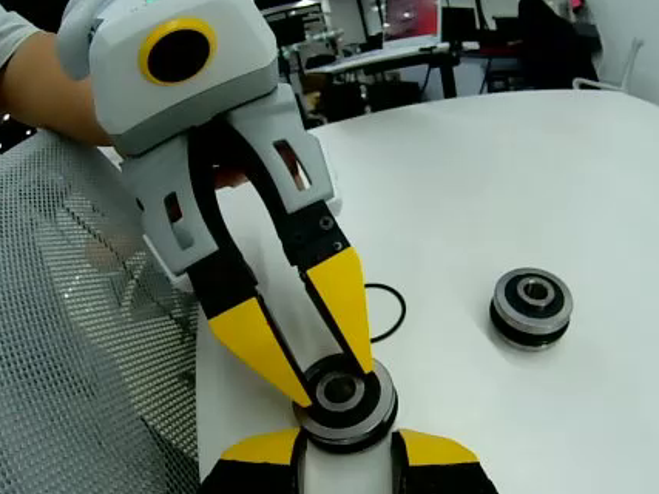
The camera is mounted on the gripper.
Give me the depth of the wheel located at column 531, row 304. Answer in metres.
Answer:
0.123
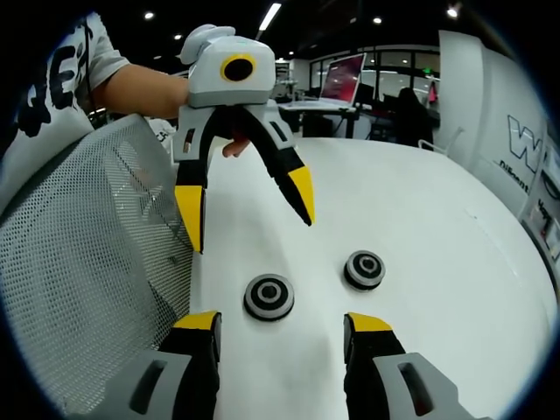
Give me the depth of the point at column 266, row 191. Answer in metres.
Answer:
0.294
